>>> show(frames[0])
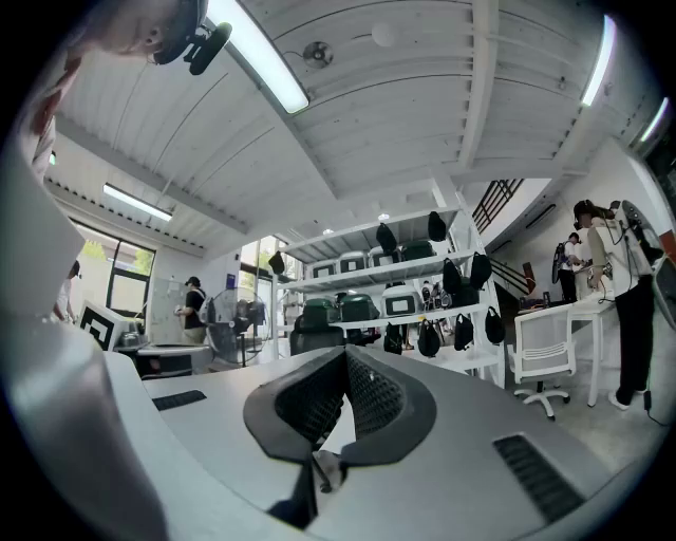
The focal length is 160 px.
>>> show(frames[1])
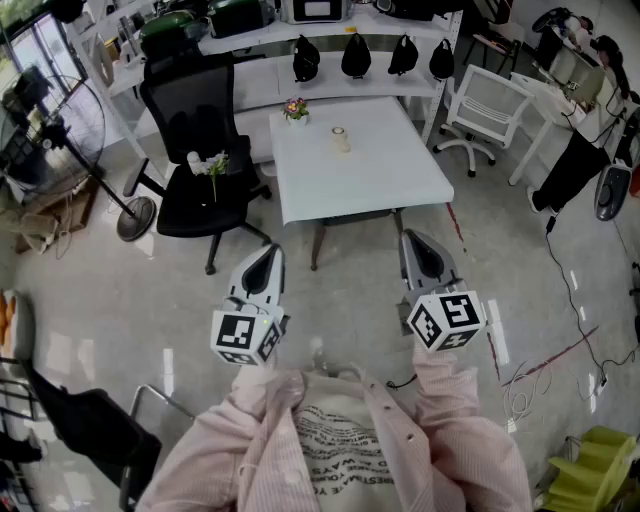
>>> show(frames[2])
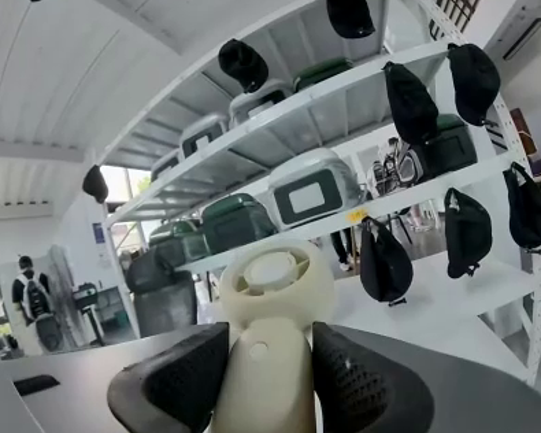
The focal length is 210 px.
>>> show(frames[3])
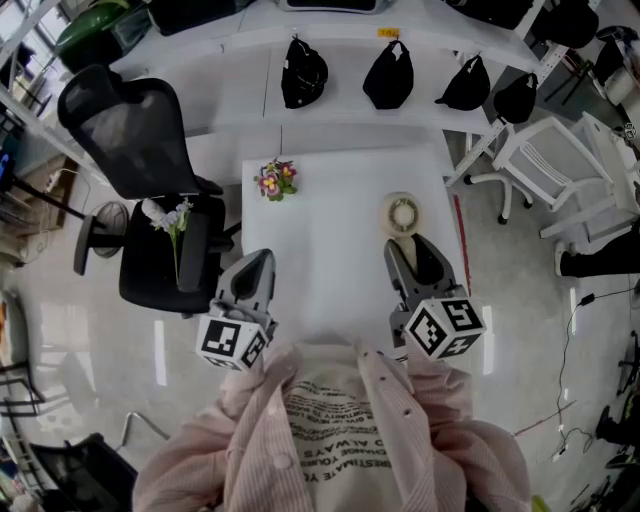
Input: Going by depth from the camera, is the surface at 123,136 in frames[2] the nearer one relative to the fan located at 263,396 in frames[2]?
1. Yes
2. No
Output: 2
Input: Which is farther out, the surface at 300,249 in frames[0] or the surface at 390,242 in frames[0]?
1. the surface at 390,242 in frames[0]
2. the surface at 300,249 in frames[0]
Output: 2
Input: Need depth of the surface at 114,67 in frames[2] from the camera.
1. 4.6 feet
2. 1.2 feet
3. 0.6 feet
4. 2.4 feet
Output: 1
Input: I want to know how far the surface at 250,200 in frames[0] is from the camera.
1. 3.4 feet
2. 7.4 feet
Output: 2
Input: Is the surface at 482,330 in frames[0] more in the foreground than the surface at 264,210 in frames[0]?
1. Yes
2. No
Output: 1
